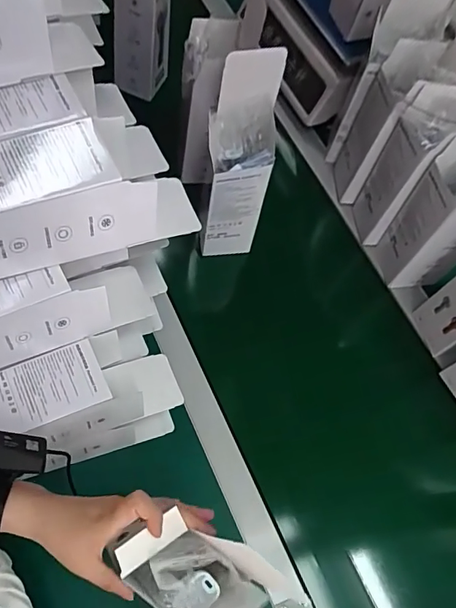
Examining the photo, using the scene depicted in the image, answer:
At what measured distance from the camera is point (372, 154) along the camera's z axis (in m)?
0.725

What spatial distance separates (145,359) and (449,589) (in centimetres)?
59.2

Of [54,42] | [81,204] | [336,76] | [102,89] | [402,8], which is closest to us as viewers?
[81,204]

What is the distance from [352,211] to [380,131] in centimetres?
12.8

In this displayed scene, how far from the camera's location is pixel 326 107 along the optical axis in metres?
0.831

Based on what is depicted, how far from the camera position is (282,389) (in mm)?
1190

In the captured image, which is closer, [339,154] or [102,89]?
[102,89]

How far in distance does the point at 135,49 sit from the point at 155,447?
611 mm

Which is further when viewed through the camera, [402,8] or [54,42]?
[402,8]

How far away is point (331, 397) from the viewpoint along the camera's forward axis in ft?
3.774

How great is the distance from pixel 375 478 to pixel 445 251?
2.218ft

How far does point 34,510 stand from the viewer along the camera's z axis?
331 mm

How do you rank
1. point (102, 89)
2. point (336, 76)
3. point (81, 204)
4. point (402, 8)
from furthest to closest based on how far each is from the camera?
point (336, 76) → point (402, 8) → point (102, 89) → point (81, 204)

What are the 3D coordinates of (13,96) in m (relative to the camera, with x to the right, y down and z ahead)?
(-0.194, -0.175, 0.415)

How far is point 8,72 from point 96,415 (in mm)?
316

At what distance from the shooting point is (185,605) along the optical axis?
13.04 inches

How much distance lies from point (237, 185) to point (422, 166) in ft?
0.730

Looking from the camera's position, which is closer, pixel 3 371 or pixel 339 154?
pixel 3 371

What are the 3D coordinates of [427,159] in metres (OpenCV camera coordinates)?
(0.221, -0.154, 0.638)

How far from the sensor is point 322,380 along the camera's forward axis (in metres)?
1.153

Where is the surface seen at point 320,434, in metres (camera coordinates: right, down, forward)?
(0.216, 0.343, 1.158)

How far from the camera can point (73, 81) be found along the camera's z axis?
1.492 ft

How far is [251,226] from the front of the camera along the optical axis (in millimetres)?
681
